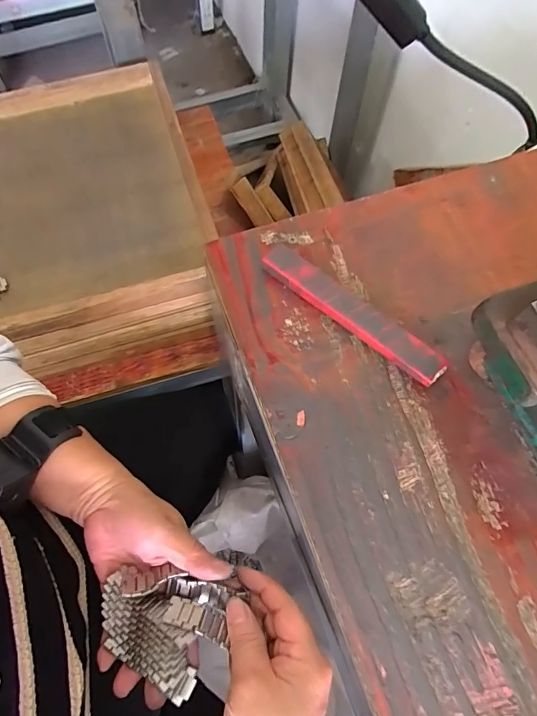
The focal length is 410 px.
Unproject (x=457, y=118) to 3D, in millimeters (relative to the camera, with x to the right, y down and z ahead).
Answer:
(315, -398, 766)

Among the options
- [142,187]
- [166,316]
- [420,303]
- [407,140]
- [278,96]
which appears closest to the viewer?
[420,303]

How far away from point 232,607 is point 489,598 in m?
0.154

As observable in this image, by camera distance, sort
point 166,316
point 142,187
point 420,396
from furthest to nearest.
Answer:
point 142,187 > point 166,316 > point 420,396

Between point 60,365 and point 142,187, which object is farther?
point 142,187

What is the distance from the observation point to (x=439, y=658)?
215 mm

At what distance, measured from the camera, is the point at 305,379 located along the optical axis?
288 millimetres

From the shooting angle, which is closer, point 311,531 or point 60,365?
point 311,531

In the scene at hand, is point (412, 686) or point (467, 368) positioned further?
point (467, 368)

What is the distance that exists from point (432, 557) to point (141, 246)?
1.460 feet

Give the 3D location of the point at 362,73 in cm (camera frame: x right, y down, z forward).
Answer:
(17.8, -55.0, 88.2)

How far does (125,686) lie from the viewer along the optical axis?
242mm

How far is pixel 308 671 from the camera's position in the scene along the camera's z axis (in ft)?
0.720

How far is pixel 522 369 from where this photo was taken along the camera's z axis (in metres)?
0.206

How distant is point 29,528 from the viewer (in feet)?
0.878

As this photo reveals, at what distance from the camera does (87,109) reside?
62.5 centimetres

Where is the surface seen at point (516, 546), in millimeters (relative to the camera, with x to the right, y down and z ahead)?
(146, 114, 244)

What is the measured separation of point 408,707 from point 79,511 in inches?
9.66

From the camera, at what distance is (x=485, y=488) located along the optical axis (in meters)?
0.259

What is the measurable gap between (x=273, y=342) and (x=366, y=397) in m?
0.076

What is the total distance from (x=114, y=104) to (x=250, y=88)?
0.875 meters

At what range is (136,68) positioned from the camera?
2.060 feet

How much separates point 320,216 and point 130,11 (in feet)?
1.683
